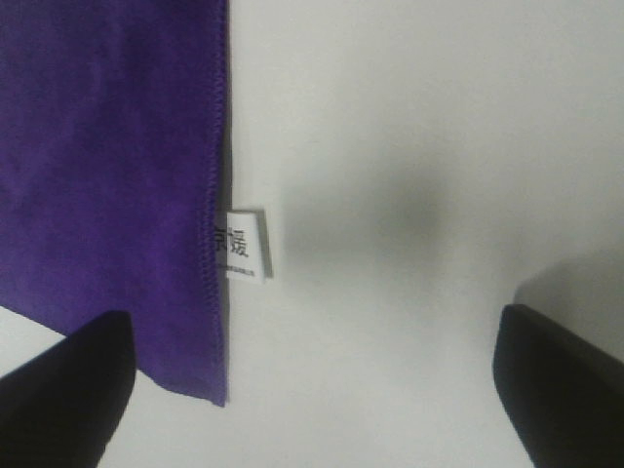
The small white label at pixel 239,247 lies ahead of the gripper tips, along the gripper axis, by 3.8 cm.
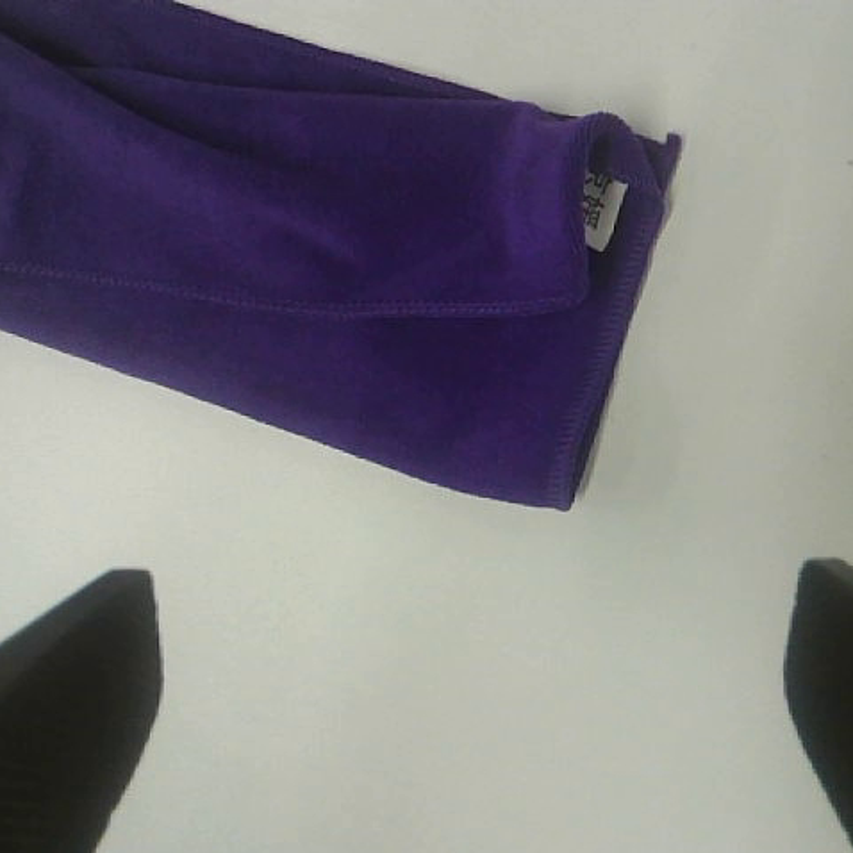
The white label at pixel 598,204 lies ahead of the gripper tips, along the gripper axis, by 18.9 cm.
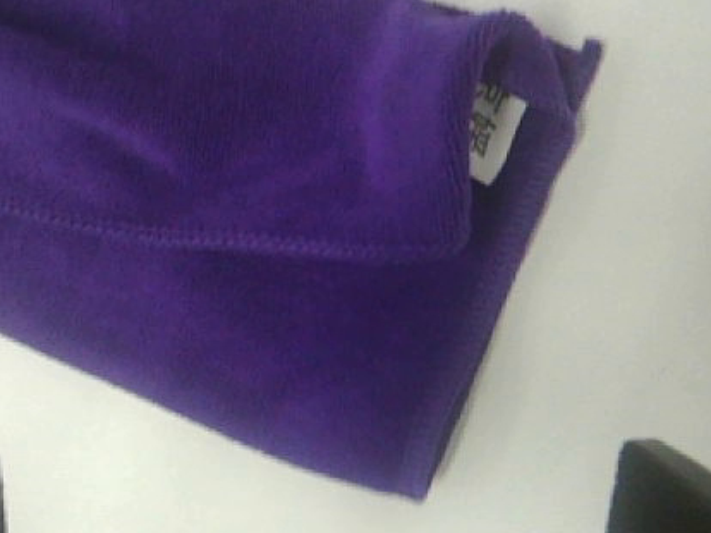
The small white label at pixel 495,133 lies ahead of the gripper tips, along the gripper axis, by 11.4 cm.
